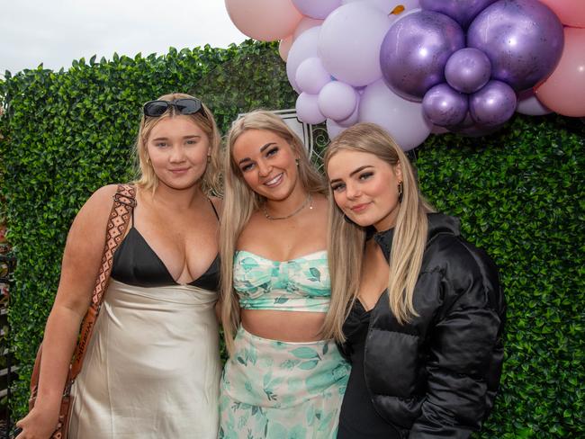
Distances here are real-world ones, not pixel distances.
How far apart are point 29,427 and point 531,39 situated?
8.23 feet

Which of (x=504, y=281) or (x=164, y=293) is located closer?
(x=164, y=293)

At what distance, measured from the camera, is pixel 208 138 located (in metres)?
2.36

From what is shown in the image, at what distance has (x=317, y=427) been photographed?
2059 millimetres

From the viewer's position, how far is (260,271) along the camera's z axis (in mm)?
2213

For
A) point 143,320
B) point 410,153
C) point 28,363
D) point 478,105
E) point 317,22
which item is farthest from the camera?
point 28,363

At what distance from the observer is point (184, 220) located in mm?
2334

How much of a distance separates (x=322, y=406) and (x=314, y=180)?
112cm

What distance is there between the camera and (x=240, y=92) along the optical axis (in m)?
3.57

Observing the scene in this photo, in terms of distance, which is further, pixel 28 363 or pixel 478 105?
pixel 28 363

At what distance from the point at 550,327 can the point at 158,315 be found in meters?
2.18

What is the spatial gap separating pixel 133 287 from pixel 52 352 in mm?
458

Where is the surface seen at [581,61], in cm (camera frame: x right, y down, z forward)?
(109, -60, 180)

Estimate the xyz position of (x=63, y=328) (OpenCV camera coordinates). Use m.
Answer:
(-1.04, 0.50, 2.16)

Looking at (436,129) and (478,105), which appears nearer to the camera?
(478,105)

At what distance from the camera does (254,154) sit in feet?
7.43

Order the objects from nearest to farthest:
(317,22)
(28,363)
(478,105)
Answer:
(478,105)
(317,22)
(28,363)

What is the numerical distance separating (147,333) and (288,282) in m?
0.67

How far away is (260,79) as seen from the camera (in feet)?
11.5

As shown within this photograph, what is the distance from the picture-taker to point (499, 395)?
2934 mm

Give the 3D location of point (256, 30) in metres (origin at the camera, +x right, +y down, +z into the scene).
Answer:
(-0.20, -1.04, 2.63)

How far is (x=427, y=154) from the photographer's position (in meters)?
2.98

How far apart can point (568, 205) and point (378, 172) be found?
146cm
